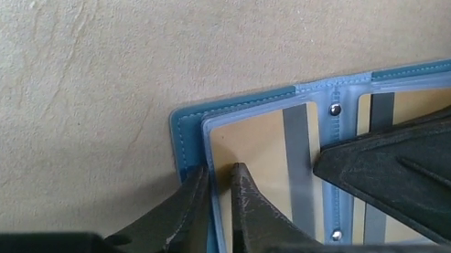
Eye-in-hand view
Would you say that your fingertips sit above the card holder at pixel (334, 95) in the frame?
no
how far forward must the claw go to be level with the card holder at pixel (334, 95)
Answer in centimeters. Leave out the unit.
3.9
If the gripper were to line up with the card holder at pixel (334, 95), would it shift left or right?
right
